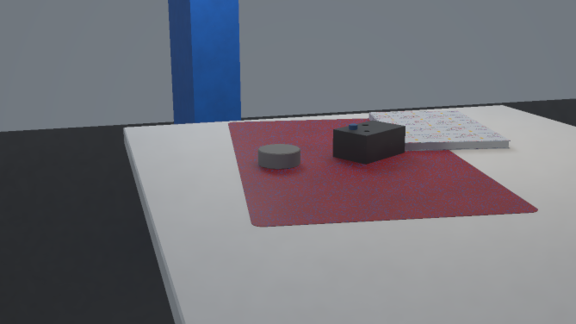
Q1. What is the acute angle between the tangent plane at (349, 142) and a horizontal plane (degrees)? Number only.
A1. 90

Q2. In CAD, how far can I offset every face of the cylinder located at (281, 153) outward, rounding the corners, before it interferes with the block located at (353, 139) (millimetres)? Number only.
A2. 56

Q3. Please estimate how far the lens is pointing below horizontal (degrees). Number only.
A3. 15

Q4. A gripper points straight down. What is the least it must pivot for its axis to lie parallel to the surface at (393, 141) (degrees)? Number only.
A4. 0

